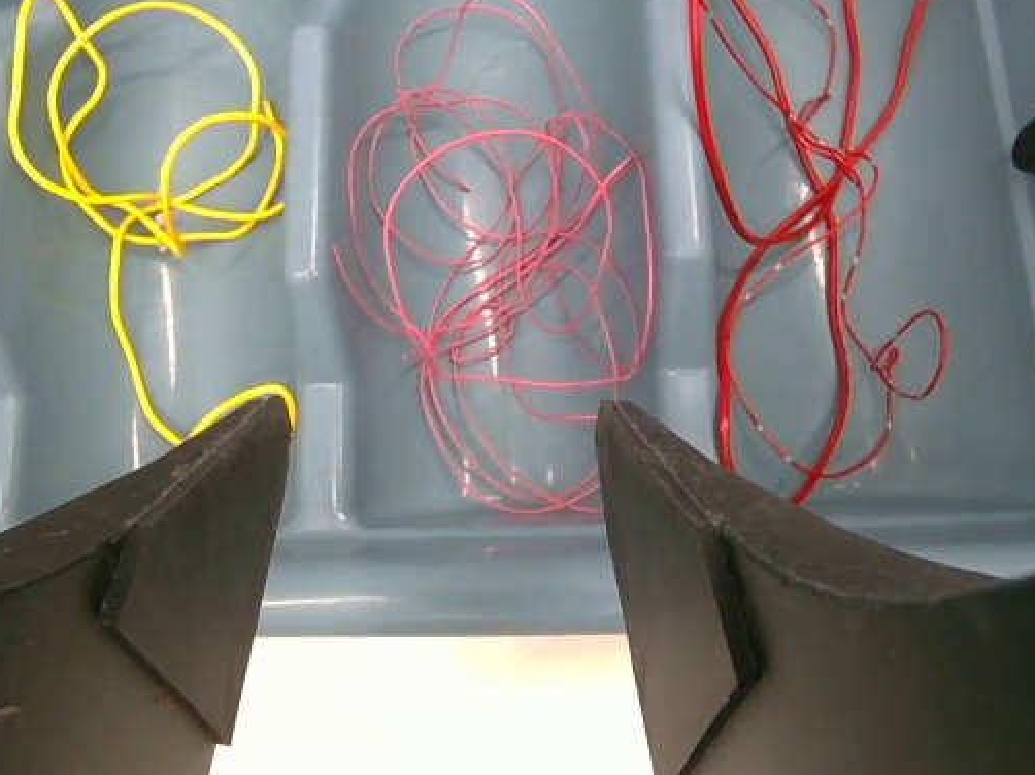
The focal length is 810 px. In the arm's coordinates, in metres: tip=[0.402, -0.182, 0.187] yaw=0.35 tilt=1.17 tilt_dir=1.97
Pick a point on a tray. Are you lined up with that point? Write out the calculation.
Tray: at (487, 532)
Spot straight below the gripper: (514, 489)
Gap right in the picture: about -0.005 m
Gap up in the picture: about -0.017 m
Picture right, in the arm's axes = (cos(yaw), sin(yaw)) = (cos(0.35), sin(0.35)) = (0.939, 0.343)
Picture up, in the arm's axes = (-sin(yaw), cos(yaw)) = (-0.343, 0.939)
Move = gap right * picture right + gap up * picture up = -0.005 * (0.939, 0.343) + (-0.017) * (-0.343, 0.939) = (0.001, -0.018) m
Target = tip + move = (0.402, -0.182) + (0.001, -0.018) = (0.403, -0.200) m
Length of the move = sqrt(0.001^2 + (-0.018)^2) = 0.018 m
Lined up (within 0.02 m)? 0.018 < 0.02, so yes
